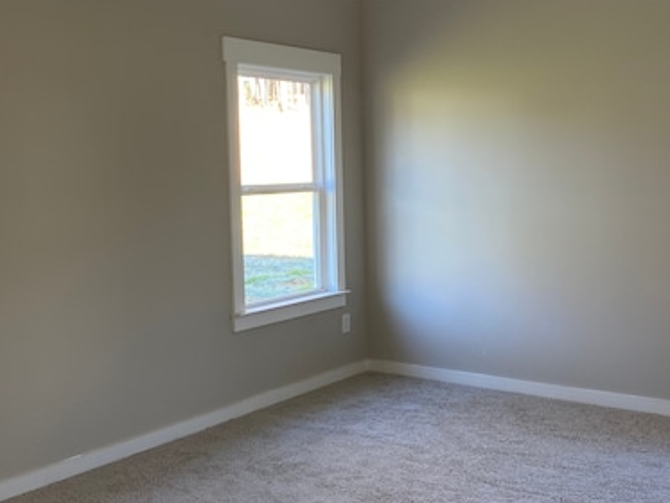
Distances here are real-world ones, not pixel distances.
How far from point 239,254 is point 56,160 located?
118cm

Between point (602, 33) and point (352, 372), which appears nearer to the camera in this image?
point (602, 33)

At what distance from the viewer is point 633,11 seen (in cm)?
413

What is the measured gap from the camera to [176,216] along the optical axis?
4150 mm

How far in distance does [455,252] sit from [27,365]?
2.51 m

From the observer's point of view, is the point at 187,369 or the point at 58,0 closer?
the point at 58,0

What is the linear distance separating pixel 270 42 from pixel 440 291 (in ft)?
6.01

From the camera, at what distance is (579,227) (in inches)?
175

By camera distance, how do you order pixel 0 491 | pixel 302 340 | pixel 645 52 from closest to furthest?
pixel 0 491, pixel 645 52, pixel 302 340

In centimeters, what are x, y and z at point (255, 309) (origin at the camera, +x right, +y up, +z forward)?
(-44, -32, 459)

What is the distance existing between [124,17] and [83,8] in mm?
217

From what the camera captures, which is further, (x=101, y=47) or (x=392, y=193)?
(x=392, y=193)

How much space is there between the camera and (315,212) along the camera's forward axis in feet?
16.6

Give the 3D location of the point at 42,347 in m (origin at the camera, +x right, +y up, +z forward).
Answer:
(-1.26, -0.41, 3.62)

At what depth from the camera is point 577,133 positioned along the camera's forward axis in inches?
173

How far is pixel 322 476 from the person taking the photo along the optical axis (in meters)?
3.62

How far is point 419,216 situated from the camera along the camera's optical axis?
5.09 meters

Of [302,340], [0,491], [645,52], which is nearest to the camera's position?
[0,491]

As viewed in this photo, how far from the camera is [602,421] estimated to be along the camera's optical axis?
13.8 ft

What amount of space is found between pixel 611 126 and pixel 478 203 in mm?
916

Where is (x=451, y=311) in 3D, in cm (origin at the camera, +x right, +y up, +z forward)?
(73, -37, 503)

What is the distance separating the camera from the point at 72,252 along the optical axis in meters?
3.70

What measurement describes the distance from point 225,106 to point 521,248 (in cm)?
186
